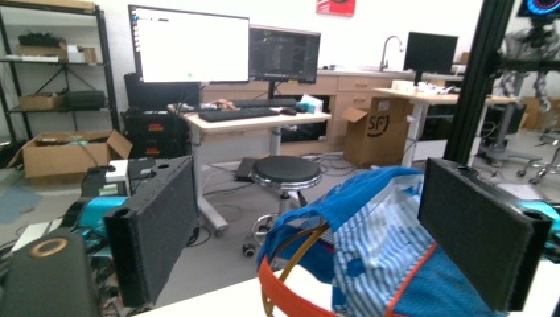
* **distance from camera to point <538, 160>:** 285.4 centimeters.
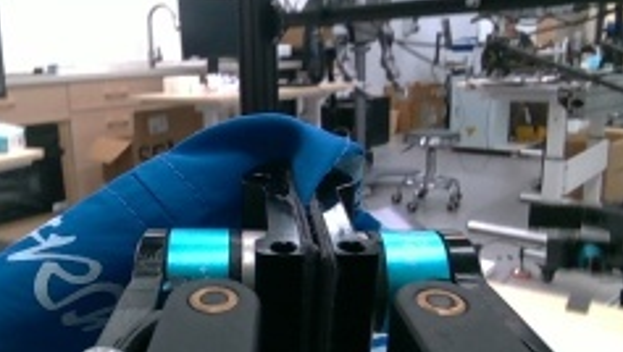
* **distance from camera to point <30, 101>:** 256.6 centimeters.
